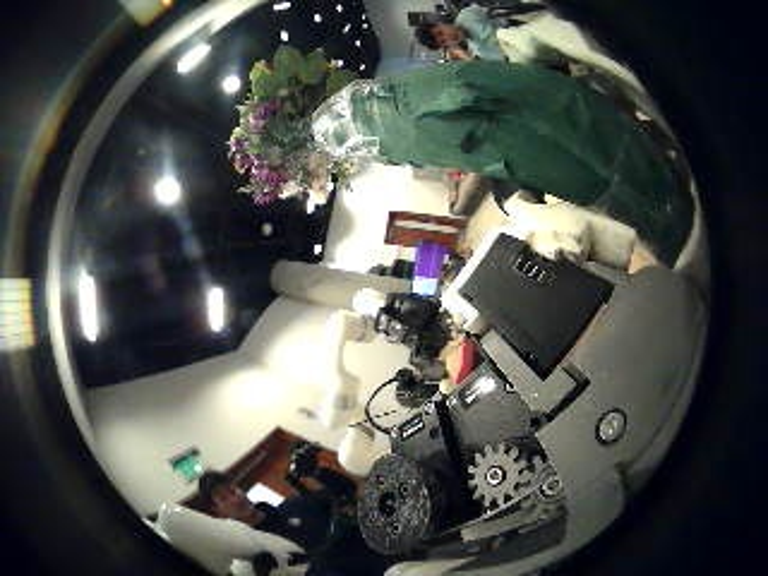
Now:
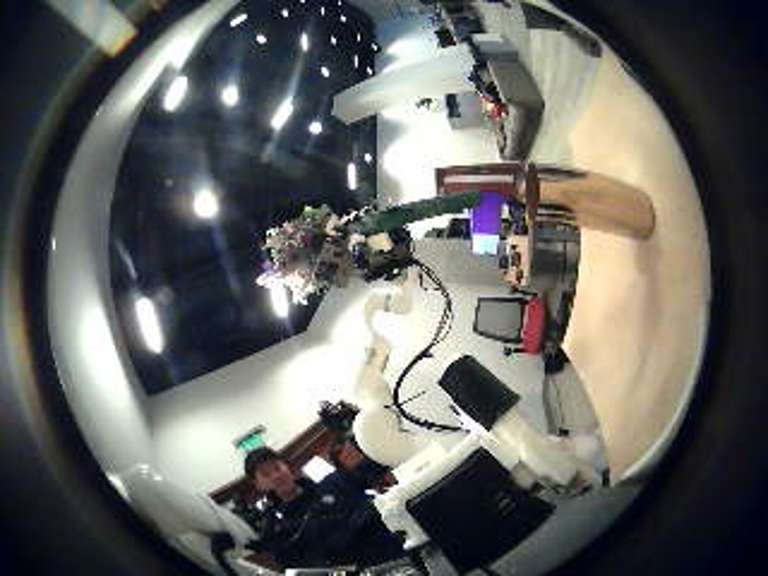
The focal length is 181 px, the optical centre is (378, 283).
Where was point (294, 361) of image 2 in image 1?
[224, 381]
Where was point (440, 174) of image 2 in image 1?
[392, 216]
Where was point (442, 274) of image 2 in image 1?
hidden
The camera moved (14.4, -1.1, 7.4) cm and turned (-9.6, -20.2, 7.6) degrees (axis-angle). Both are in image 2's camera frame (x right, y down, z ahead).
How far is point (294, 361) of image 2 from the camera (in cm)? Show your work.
In image 1: (224, 381)
Lens distortion: too large to triangulate
Depth by eye ~ 229.4 cm
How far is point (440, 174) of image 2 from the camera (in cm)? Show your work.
In image 1: (392, 216)
Lens distortion: too large to triangulate
Depth by eye ~ 364.7 cm
